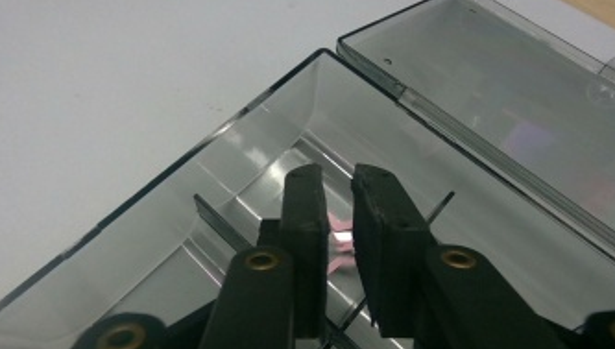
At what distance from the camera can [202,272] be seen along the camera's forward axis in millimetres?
137

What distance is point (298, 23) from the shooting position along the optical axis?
200 millimetres

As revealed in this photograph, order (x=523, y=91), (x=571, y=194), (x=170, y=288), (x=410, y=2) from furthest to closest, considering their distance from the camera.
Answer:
(x=410, y=2) → (x=523, y=91) → (x=571, y=194) → (x=170, y=288)

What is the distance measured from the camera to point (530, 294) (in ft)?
0.46

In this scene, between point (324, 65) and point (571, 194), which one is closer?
point (324, 65)

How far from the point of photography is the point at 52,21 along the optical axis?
0.619 feet

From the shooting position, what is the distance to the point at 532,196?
11.3cm

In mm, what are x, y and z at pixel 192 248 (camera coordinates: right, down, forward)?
(-40, 26, 141)

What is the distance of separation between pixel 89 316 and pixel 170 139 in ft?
0.24

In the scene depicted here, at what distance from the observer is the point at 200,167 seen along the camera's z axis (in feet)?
0.38

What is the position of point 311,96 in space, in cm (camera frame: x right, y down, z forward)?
(0.1, -2.8, 14.7)

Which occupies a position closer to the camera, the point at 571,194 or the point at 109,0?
the point at 571,194

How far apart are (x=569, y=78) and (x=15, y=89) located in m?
0.25

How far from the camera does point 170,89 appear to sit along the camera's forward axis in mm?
175

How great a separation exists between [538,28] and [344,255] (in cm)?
15.9

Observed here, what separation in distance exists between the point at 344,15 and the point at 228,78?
0.07 meters

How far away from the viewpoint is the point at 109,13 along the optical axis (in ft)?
0.64

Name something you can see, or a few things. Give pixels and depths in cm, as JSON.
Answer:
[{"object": "open lid", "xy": [549, 128], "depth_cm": 18.0}, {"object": "dividers", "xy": [217, 218], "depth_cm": 12.7}]
